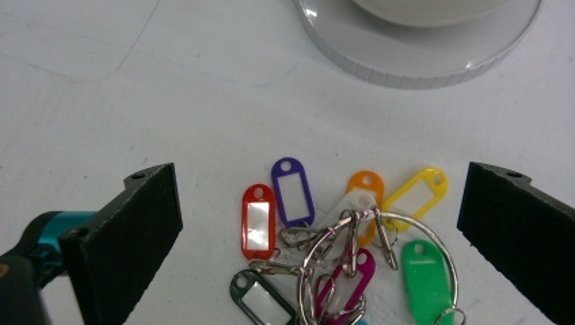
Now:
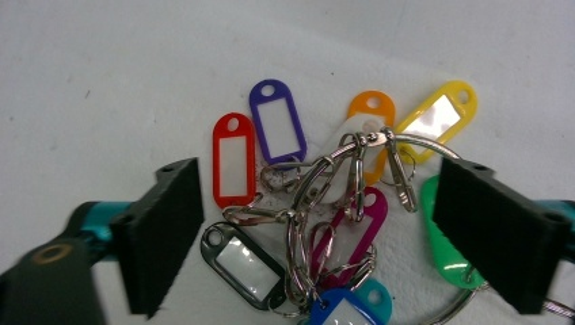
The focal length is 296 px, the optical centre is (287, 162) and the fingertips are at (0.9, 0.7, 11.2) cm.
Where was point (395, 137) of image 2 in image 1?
[381, 214]
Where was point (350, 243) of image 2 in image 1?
[346, 291]
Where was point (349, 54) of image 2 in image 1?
[350, 140]
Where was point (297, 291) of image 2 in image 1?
out of view
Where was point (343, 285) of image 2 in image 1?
out of view
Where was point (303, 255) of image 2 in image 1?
[309, 301]
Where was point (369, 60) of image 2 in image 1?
[365, 145]
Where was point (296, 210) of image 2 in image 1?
[306, 267]
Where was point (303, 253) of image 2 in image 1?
[309, 299]
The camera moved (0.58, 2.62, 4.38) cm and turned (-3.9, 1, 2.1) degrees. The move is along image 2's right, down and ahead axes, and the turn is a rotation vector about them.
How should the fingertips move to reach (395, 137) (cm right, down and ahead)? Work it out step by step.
In image 1: (381, 214)
Lens distortion: small
Without the rotation = (381, 214) rotated by (3.9, -1, -2.1) degrees = (376, 190)
Shift in y = 190 − 137 = 53 px
Pixels from centre = 190 − 162 = 28 px
Depth = (focal length × move down − pixels from centre × move ahead) / shift = (296 × 2.62 − 28 × 4.38) / 53 = (775.52 − 122.64) / 53 = 652.88 / 53 = 12.3 cm
Right of the camera = (x − centre x) × depth / focal length = (395 − 287) × 12.3 / 296 = 4.5 cm
Down from the camera = (y − centre y) × depth / focal length = (137 − 162) × 12.3 / 296 = -1.0 cm
From the fingertips = (right, down, depth) − fingertips = (4.5, -1.0, 12.3) − (0.9, 0.7, 11.2) = (3.6, -1.7, 1.1) cm
Between the fingers? no
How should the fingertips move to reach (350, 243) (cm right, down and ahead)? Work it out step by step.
In image 1: (346, 291)
Lens distortion: small, but the point shifts too little to triangulate reliably
Depth by eye ≈ 12.6 cm
Right of the camera = (x − centre x) × depth / focal length = (350 − 287) × 12.6 / 296 = 2.7 cm
Down from the camera = (y − centre y) × depth / focal length = (243 − 162) × 12.6 / 296 = 3.4 cm
From the fingertips = (right, down, depth) − fingertips = (2.7, 3.4, 12.6) − (0.9, 0.7, 11.2) = (1.8, 2.7, 1.4) cm
Between the fingers? no
